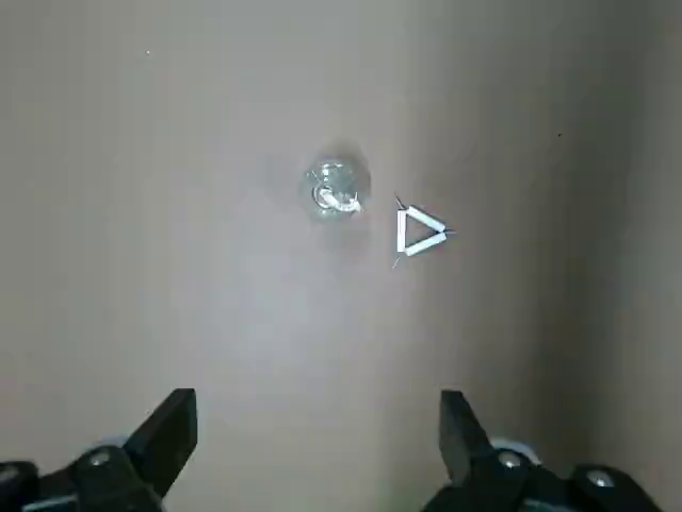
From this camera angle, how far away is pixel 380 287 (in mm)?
581

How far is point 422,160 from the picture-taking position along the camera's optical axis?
1.779ft

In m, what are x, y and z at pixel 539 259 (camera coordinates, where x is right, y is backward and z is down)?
(0.268, -0.561, -0.003)

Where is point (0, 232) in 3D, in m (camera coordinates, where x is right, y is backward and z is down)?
(-0.497, -0.595, -0.043)

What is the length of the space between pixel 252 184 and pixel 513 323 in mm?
412

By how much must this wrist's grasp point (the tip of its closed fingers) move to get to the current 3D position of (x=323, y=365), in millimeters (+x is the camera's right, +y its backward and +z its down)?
(-20, -454, 102)

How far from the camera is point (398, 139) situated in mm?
538

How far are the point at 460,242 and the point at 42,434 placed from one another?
0.722 metres

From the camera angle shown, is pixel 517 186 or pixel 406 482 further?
pixel 406 482

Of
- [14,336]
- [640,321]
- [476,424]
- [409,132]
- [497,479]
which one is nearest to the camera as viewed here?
[497,479]

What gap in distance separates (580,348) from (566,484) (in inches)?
22.48

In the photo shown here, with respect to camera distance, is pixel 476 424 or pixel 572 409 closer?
pixel 476 424

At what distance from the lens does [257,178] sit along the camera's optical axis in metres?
0.559

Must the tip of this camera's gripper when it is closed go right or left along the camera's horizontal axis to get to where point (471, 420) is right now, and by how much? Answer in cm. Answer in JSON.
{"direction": "right", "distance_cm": 4.4}

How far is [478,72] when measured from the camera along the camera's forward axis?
0.516 metres

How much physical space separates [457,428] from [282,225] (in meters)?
0.479

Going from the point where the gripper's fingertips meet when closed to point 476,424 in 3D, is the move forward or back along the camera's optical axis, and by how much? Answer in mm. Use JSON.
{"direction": "back", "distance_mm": 42}

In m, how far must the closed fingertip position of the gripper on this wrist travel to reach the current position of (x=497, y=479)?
0.079

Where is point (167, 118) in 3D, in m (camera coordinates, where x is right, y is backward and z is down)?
(-0.234, -0.549, -0.191)

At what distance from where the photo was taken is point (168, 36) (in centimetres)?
52.8

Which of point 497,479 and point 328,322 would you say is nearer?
point 497,479

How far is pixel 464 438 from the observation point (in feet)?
0.358

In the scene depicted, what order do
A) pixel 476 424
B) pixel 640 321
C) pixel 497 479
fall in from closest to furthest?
pixel 497 479
pixel 476 424
pixel 640 321

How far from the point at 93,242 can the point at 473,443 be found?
628 millimetres

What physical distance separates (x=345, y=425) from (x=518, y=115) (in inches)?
19.62

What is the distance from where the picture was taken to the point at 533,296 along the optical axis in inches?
22.51

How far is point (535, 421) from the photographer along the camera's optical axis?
0.611m
